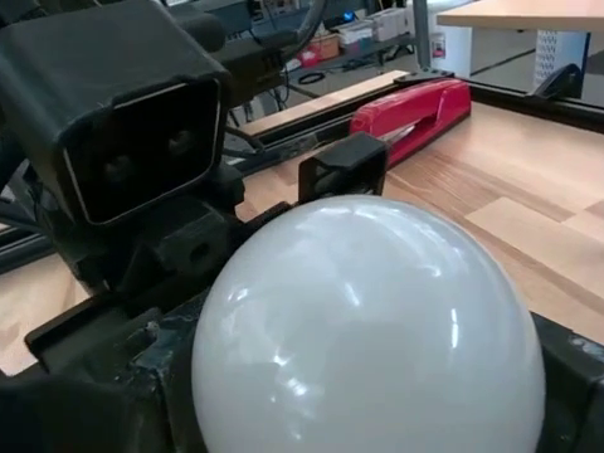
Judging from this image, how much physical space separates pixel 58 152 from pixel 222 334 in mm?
57

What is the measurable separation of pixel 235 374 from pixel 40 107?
0.074 meters

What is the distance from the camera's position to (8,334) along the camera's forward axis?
0.266 meters

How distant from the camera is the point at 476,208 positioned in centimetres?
27.3

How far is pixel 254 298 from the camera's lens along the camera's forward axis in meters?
0.067

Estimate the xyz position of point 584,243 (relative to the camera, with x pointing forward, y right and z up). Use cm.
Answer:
(22.9, 16.2, -1.0)

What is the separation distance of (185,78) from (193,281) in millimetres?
55

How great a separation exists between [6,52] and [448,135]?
329 mm

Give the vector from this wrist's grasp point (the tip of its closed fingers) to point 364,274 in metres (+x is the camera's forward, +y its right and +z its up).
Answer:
(-0.044, -0.003, 0.011)

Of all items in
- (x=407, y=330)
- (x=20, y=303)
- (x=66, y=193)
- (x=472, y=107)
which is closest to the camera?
(x=407, y=330)

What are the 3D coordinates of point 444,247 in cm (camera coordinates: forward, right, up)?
(6.9, 2.4, -0.4)

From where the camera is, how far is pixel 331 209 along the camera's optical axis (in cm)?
7.7

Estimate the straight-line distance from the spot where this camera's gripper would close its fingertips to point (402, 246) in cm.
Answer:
4.4

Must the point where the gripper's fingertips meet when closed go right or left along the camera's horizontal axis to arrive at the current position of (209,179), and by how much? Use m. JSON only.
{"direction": "left", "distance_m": 0.041}

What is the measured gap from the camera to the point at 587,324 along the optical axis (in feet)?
0.622

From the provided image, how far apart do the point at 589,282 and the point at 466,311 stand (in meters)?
0.193

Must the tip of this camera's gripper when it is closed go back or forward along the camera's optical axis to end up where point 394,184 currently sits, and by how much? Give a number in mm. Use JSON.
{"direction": "forward", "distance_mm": 207}

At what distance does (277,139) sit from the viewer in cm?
42.4

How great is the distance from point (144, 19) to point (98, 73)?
23 millimetres

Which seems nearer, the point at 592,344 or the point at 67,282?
the point at 592,344

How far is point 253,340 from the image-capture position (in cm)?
6.3

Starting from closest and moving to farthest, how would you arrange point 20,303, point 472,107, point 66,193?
point 66,193, point 20,303, point 472,107

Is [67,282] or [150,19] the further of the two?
[67,282]

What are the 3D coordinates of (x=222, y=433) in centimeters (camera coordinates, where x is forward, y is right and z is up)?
(6.3, -1.2, -3.2)

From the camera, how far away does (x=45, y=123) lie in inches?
3.52

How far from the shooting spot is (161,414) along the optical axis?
6.1 centimetres

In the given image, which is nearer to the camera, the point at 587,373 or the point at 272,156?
the point at 587,373
